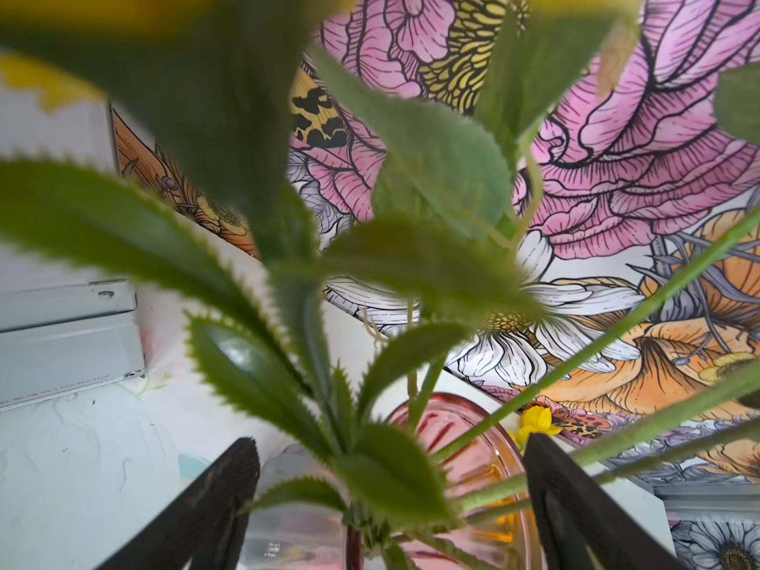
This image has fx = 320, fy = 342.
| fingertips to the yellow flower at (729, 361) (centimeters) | 39.6 |
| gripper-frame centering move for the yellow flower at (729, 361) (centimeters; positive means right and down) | (32.9, 12.4) |
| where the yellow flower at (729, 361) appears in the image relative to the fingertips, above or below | above |
